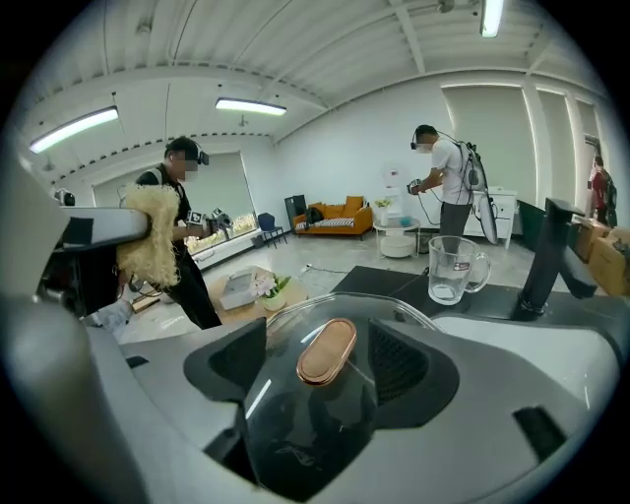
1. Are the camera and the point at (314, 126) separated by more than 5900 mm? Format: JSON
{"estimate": false}
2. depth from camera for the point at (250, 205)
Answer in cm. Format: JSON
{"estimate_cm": 358.0}
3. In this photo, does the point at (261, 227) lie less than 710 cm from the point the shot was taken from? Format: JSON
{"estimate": true}
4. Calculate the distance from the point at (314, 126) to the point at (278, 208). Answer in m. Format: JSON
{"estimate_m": 2.273}
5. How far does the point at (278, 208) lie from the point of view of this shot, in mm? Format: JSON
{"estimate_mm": 4020}
